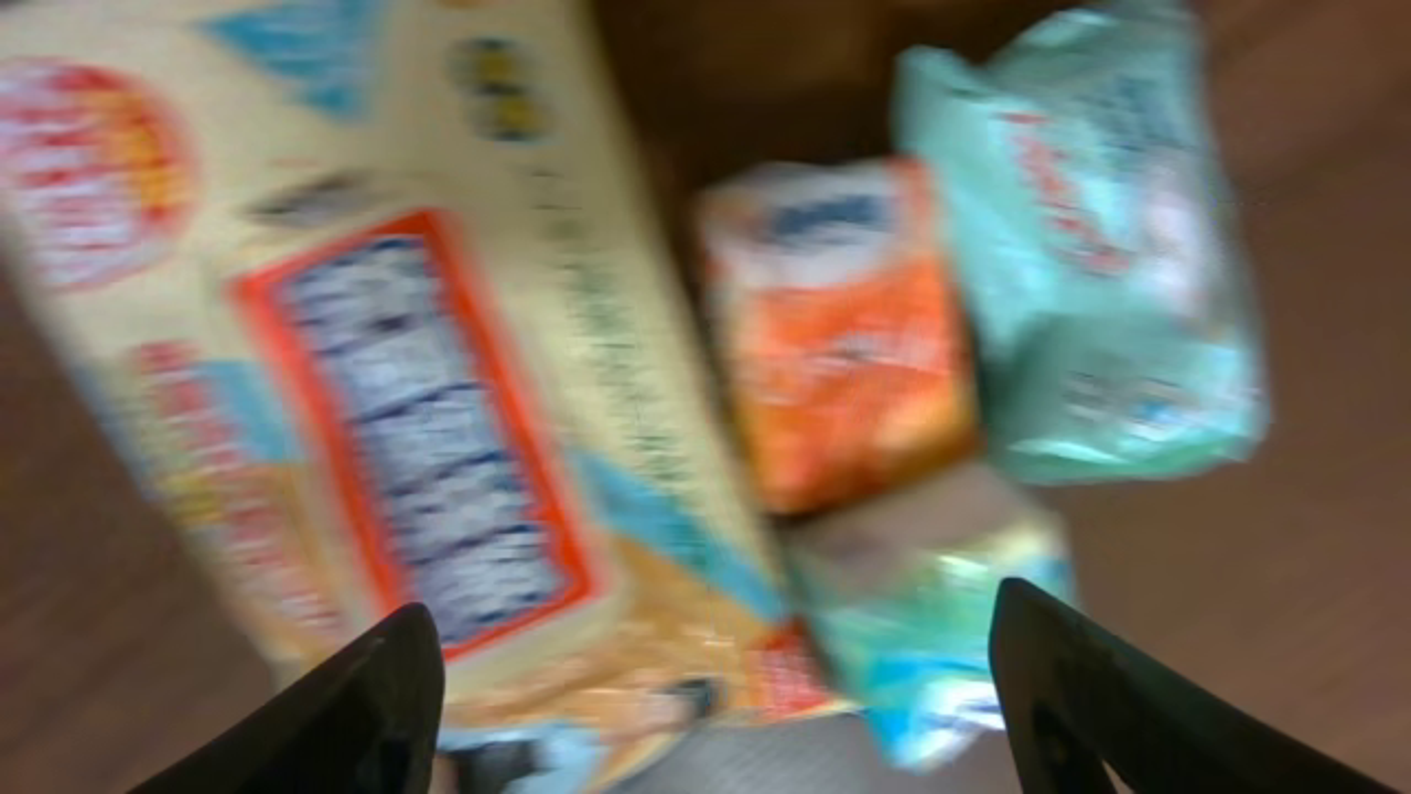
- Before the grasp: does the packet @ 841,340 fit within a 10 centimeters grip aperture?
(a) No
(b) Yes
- b
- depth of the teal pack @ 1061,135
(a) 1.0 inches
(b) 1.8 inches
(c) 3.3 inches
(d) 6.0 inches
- d
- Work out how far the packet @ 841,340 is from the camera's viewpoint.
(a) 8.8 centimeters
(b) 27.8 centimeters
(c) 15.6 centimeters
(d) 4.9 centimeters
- c
